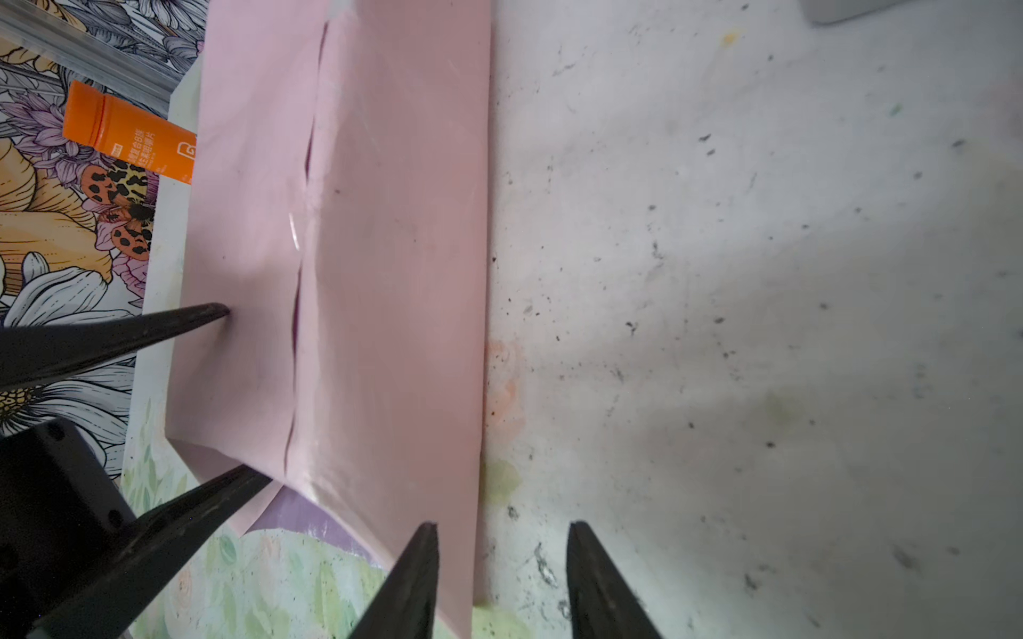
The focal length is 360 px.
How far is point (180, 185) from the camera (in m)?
0.482
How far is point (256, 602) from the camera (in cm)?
25.9
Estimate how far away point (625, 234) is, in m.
0.132
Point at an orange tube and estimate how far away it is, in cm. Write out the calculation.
Location: (131, 145)
Endpoints: (120, 159), (141, 109)
Apparent span = sqrt((141 - 120)^2 + (159 - 109)^2) = 54 px
Actual span ≈ 5.1 cm
Depth = focal length * actual span / apparent span = 360 * 5.1 / 54 = 34.0 cm
